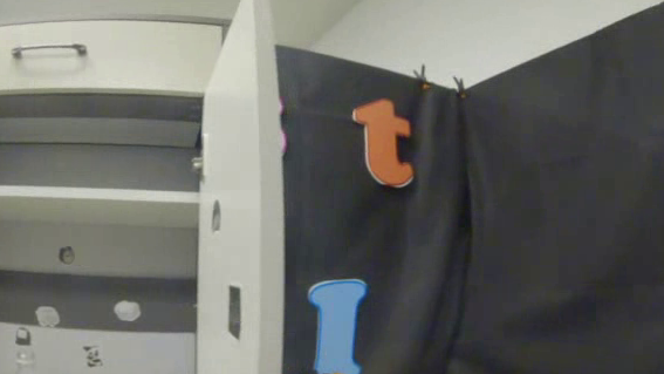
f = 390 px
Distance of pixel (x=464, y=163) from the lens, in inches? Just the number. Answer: 44.1
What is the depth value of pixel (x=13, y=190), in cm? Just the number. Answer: 35.3
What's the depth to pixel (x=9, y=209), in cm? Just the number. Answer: 41.9
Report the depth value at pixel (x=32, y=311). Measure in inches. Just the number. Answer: 20.1
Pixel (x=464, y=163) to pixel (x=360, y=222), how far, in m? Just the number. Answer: 0.415
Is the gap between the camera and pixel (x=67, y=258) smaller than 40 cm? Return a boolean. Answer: False
